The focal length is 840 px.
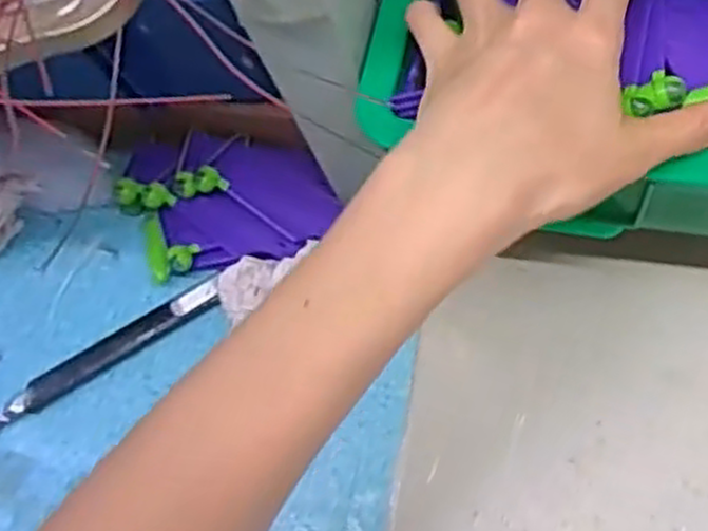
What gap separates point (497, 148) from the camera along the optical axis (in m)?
0.269

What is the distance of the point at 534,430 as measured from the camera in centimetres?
42.5

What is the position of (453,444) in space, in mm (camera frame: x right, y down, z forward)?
(54, 93, 431)

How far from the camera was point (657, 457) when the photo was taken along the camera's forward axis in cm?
40.3

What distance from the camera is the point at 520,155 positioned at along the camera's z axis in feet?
0.880

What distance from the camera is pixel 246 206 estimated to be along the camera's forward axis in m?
0.490

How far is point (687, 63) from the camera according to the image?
0.338 meters

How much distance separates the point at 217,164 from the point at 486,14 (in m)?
0.210

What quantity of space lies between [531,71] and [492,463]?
21.9 centimetres

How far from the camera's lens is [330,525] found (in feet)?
1.415

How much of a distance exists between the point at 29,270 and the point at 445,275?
0.334 metres

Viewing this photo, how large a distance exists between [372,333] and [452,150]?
0.064m

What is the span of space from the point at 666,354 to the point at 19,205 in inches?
14.63

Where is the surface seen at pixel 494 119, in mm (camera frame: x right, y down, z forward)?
(48, -48, 274)

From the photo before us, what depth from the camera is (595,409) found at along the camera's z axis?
0.421m

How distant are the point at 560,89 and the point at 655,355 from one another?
0.655ft

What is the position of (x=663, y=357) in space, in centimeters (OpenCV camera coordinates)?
(16.6, 4.9, 42.3)

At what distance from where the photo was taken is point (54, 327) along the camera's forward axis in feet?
1.659
